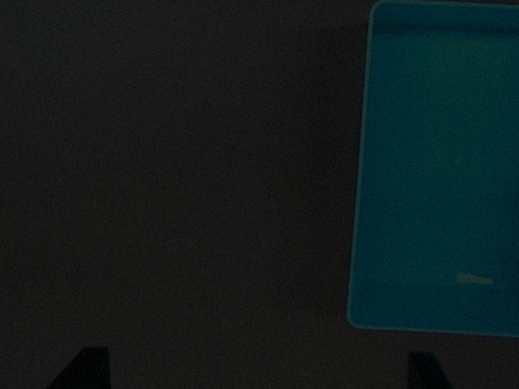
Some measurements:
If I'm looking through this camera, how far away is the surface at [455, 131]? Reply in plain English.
The camera is separated from the surface at [455, 131] by 0.553 m.
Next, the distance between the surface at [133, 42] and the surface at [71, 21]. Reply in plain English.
Going straight from the surface at [133, 42] to the surface at [71, 21] covers 0.074 m.
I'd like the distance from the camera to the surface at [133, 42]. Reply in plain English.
The surface at [133, 42] is at a depth of 0.572 m.
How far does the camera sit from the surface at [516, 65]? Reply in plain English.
In this image, the depth of the surface at [516, 65] is roughly 0.529 m.
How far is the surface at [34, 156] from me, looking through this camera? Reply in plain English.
Measured from the camera, the surface at [34, 156] is 0.617 m away.
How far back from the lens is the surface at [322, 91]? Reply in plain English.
The camera depth at the surface at [322, 91] is 0.561 m.
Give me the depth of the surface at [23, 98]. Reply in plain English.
The z-distance from the camera to the surface at [23, 98] is 0.602 m.
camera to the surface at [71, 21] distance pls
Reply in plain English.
The camera is separated from the surface at [71, 21] by 0.574 m.
